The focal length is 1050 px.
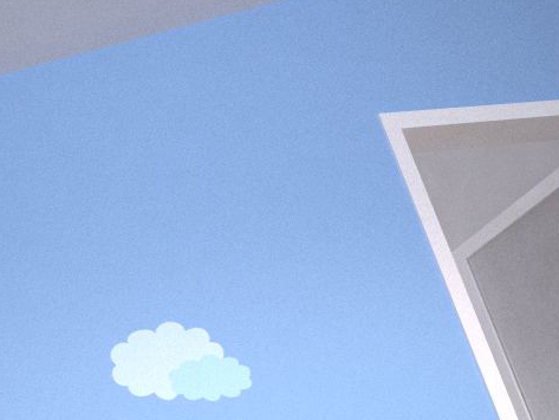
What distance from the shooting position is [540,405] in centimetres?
391

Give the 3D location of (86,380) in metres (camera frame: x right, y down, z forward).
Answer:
(-0.44, 0.38, 2.33)

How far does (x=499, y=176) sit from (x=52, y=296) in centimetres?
235

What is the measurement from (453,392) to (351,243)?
47cm

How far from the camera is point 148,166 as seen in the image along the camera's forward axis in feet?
8.84

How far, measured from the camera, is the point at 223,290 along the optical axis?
8.52 ft

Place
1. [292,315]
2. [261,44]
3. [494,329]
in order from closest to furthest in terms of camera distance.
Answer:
[292,315] < [261,44] < [494,329]

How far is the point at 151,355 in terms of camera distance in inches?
95.7

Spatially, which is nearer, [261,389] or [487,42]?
[261,389]

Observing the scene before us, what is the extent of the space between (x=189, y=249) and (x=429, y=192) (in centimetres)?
223

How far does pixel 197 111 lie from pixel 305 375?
0.77m

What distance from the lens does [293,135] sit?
9.63 feet

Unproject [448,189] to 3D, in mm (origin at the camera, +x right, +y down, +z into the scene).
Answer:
(711, -78, 4549)

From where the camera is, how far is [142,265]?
8.34ft

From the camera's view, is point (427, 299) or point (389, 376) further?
point (427, 299)

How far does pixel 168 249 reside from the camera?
102 inches

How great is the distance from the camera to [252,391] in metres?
2.49

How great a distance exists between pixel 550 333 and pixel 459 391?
1.25 metres

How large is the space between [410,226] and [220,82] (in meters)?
0.65

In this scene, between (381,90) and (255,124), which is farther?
(381,90)

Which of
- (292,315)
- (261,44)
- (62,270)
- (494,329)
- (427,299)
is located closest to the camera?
(62,270)

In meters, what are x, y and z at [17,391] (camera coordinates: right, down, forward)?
(-0.58, 0.40, 2.26)

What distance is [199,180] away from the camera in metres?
2.74
